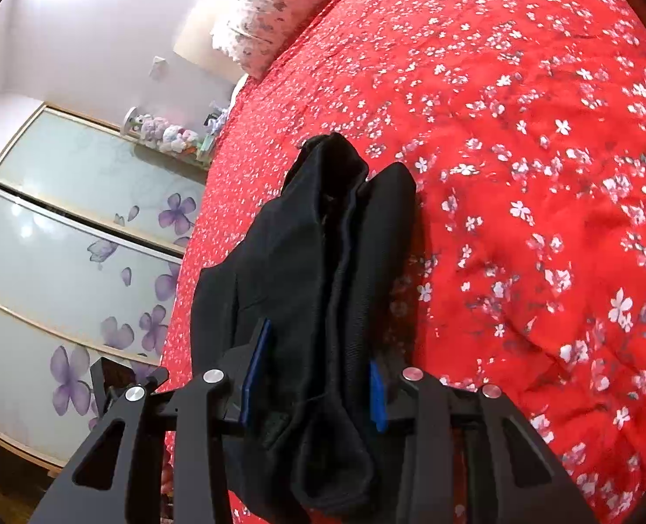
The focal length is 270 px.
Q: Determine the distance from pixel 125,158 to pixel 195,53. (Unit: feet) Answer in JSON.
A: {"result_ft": 3.4}
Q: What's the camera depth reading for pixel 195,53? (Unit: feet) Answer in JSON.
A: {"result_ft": 3.9}
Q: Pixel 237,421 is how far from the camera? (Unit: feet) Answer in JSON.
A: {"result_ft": 0.2}
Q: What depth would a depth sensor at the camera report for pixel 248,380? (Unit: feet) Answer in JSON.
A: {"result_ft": 0.3}
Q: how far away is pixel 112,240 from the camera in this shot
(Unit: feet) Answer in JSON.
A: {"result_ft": 4.6}
